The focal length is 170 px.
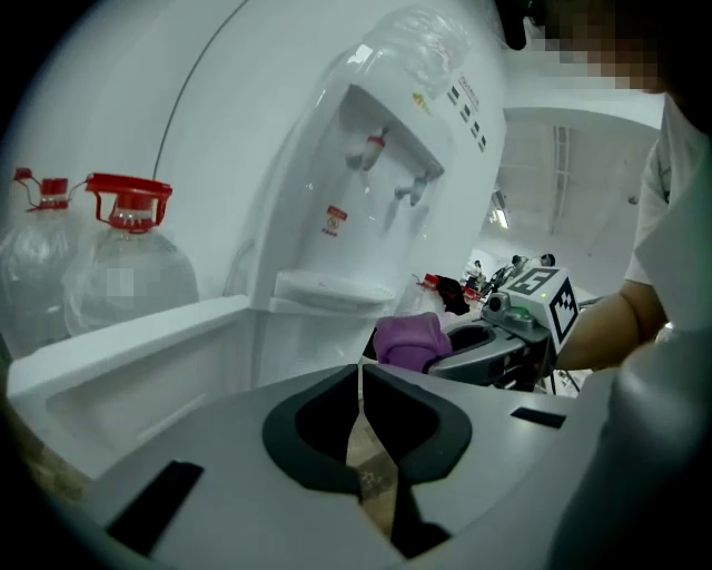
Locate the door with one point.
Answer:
(121, 357)

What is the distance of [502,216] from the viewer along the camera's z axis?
3736 mm

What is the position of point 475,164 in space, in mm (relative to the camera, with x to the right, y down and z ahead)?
(712, -723, 752)

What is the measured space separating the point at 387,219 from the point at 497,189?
4393 millimetres

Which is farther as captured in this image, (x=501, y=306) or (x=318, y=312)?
(x=318, y=312)

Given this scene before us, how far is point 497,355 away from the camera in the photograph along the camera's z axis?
118 mm

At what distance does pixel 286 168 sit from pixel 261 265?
0.394 ft

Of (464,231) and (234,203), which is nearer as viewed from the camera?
(234,203)

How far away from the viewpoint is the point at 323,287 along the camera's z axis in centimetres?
22.5

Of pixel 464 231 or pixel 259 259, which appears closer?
pixel 259 259

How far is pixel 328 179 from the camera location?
0.707ft

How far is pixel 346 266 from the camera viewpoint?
29.0 cm

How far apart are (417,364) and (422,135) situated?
34.6 centimetres

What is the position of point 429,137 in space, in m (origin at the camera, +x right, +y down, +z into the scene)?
(0.132, -0.266, 0.231)

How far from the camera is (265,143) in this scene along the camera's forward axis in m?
0.298

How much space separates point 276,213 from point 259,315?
16.1cm

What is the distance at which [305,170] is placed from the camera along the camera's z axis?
0.182 meters

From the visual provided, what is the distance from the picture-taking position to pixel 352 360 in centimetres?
44.0
